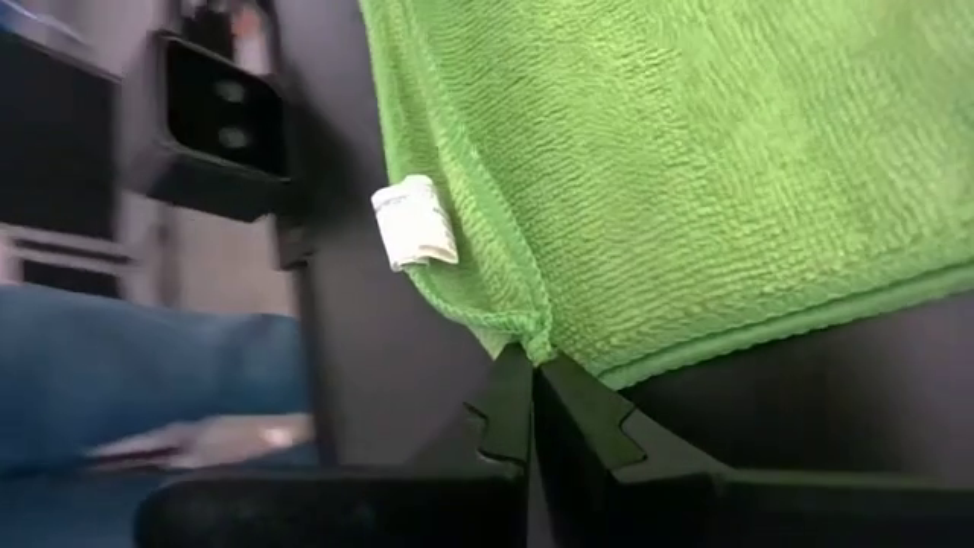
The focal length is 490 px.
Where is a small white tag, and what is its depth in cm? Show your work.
Position in the image: (413, 223)
Endpoints: (381, 233), (447, 215)
Apparent size = sqrt((447 - 381)**2 + (233 - 215)**2) = 68 px
Actual size ~ 1.7 cm
Depth = focal length * actual size / apparent size = 490 * 1.7 / 68 = 12.2 cm
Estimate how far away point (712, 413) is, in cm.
9.8
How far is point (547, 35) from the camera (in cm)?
13.0
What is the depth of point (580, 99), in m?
0.123
